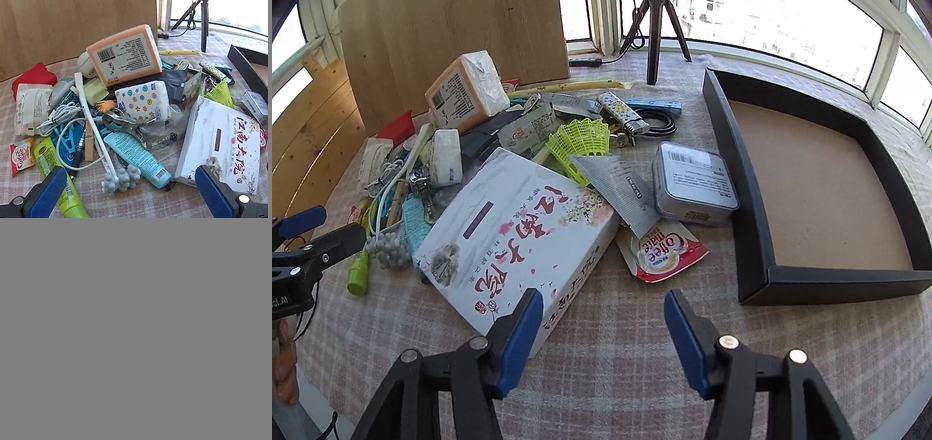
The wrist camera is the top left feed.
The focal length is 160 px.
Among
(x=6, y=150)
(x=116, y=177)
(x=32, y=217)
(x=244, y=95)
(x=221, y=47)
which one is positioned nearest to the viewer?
(x=32, y=217)

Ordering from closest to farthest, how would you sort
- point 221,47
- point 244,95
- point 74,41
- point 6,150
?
point 6,150 < point 244,95 < point 74,41 < point 221,47

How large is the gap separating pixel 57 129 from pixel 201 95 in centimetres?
25.2

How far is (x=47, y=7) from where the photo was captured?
0.284 metres

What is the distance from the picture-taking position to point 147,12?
35.3 centimetres

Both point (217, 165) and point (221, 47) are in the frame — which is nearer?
point (217, 165)

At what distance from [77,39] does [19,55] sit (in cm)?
17.8

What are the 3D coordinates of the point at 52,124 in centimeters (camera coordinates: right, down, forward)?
(-12.7, 2.2, 21.8)

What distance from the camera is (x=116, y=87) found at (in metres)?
0.286

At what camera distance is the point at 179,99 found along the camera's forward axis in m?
0.214

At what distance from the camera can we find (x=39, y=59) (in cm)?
36.1

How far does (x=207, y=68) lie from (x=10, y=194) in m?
0.456

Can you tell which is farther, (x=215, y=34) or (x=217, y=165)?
(x=215, y=34)

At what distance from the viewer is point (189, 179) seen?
0.157m

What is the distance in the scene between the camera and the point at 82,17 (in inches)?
12.85

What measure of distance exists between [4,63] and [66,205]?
0.435 m

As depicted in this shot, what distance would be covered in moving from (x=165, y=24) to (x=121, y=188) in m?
0.510

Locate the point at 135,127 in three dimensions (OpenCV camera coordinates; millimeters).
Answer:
(2, 24, 203)

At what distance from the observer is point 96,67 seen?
268 millimetres

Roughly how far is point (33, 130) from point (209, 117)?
0.273m

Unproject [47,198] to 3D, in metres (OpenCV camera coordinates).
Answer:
(-0.051, 0.051, 0.069)

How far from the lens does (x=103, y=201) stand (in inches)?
6.83
